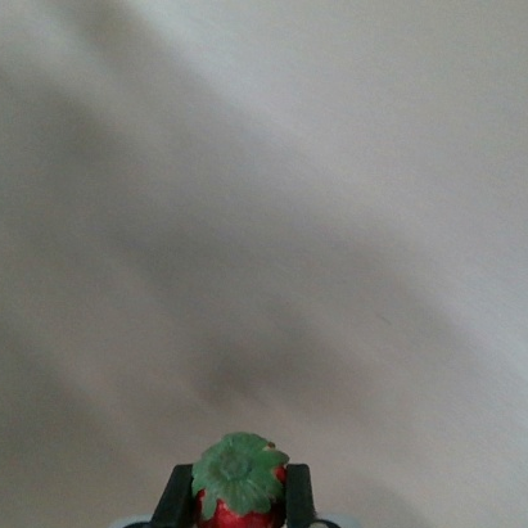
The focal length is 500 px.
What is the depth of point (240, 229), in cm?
23.9
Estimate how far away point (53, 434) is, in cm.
26.9
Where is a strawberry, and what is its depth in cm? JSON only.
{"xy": [238, 484], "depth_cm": 13.9}
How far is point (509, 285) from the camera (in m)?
0.208
